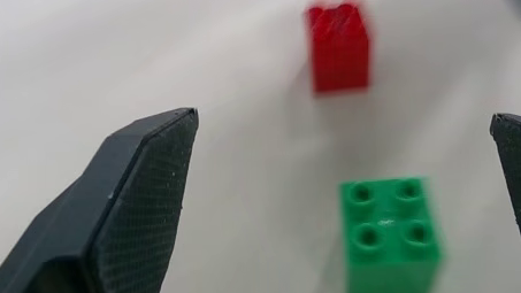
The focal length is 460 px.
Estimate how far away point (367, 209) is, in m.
0.16
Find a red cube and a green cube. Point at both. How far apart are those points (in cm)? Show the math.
Red cube: at (339, 44), depth ≈ 22.8 cm
Green cube: at (390, 233), depth ≈ 15.1 cm
Offset in the image plane ≈ 7.3 cm
Depth offset = 22.8 - 15.1 = 7.7 cm
Distance = √(offset in the image plane² + depth offset²) = √(7.3² + 7.7²) = 10.6 cm
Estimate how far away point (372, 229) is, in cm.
15.0
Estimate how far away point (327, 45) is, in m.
0.23
